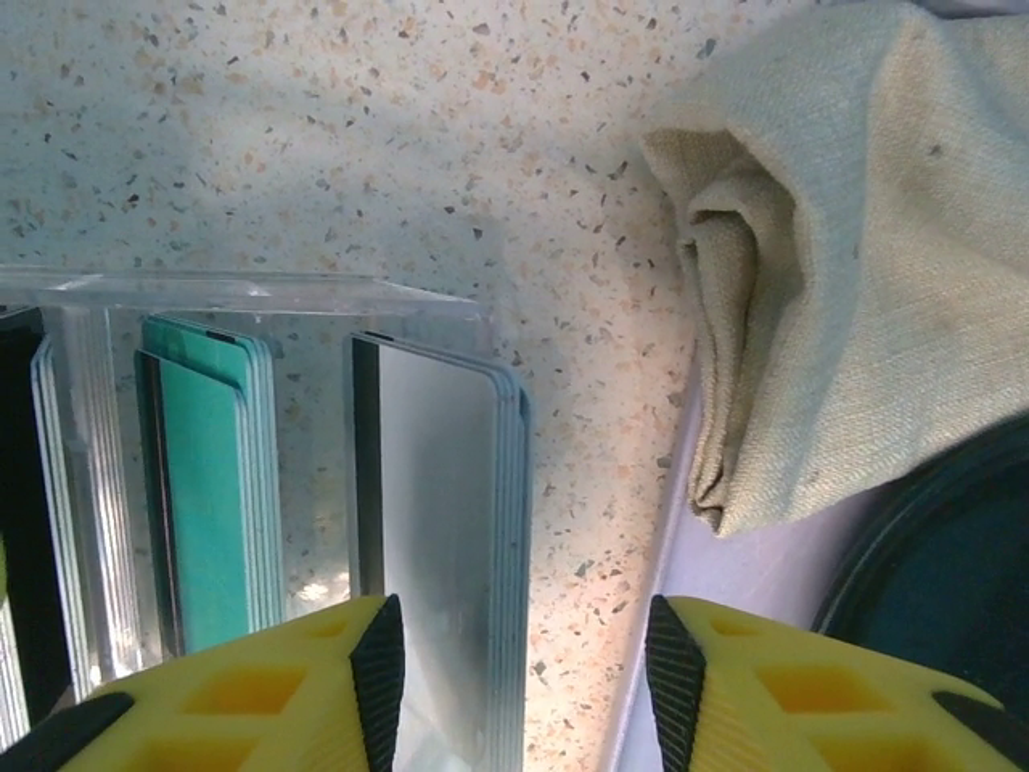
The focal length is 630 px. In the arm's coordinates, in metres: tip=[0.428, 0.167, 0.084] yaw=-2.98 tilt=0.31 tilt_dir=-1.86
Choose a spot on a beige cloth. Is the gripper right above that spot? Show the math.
Beige cloth: at (836, 242)
Where the gripper would land: (526, 626)
Gap right in the image: about 0.056 m
Gap up in the image: about 0.056 m
Image right, in the arm's axes = (cos(yaw), sin(yaw)) = (cos(-2.98), sin(-2.98)) = (-0.987, -0.161)
Image up, in the arm's axes = (-sin(yaw), cos(yaw)) = (0.161, -0.987)
Move = gap right * image right + gap up * image up = 0.056 * (-0.987, -0.161) + 0.056 * (0.161, -0.987) = (-0.046, -0.064) m
New position = tip + move = (0.428, 0.167) + (-0.046, -0.064) = (0.382, 0.103) m
Length of the move = sqrt((-0.046)^2 + (-0.064)^2) = 0.079 m
Lined up (within 0.02 m)? 0.079 >= 0.02, so no
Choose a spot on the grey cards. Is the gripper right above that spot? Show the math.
Grey cards: at (442, 531)
Where the gripper would land: (526, 626)
Gap right in the image: about -0.012 m
Gap up in the image: about 0.012 m
Image right, in the arm's axes = (cos(yaw), sin(yaw)) = (cos(-2.98), sin(-2.98)) = (-0.987, -0.161)
Image up, in the arm's axes = (-sin(yaw), cos(yaw)) = (0.161, -0.987)
Move = gap right * image right + gap up * image up = -0.012 * (-0.987, -0.161) + 0.012 * (0.161, -0.987) = (0.014, -0.010) m
New position = tip + move = (0.428, 0.167) + (0.014, -0.010) = (0.442, 0.157) m
Length of the move = sqrt(0.014^2 + (-0.010)^2) = 0.017 m
Lined up (within 0.02 m)? 0.017 < 0.02, so yes
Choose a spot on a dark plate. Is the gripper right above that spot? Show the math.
Dark plate: at (949, 563)
Where the gripper would land: (526, 626)
Gap right in the image: about 0.124 m
Gap up in the image: about -0.027 m (measured in the arm's xy plane; from this camera angle, the point appears above the landing spot)
Image right, in the arm's axes = (cos(yaw), sin(yaw)) = (cos(-2.98), sin(-2.98)) = (-0.987, -0.161)
Image up, in the arm's axes = (-sin(yaw), cos(yaw)) = (0.161, -0.987)
Move = gap right * image right + gap up * image up = 0.124 * (-0.987, -0.161) + (-0.027) * (0.161, -0.987) = (-0.127, 0.007) m
New position = tip + move = (0.428, 0.167) + (-0.127, 0.007) = (0.301, 0.174) m
Length of the move = sqrt((-0.127)^2 + 0.007^2) = 0.127 m
Lined up (within 0.02 m)? 0.127 >= 0.02, so no
